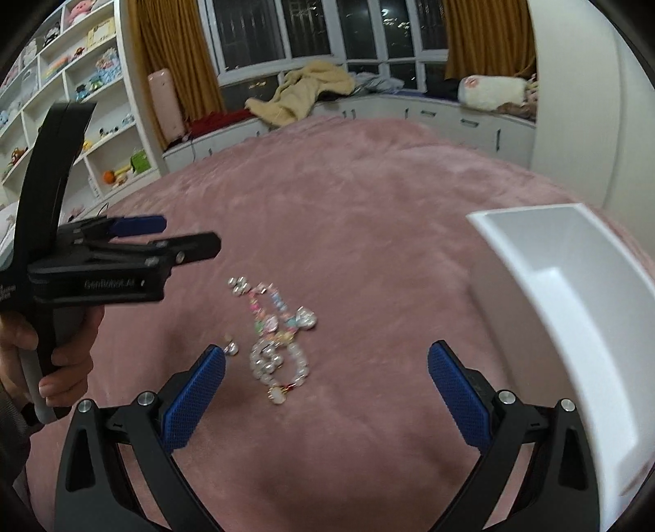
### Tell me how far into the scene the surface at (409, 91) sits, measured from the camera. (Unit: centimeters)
177.5cm.

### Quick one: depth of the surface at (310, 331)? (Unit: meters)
0.251m.

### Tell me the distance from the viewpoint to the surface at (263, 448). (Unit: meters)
0.165m, roughly.

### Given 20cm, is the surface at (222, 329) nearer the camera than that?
no

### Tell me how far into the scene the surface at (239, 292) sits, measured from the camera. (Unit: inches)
Looks like 11.8in.

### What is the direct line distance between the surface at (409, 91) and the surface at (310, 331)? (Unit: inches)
Roughly 95.1in in a straight line.

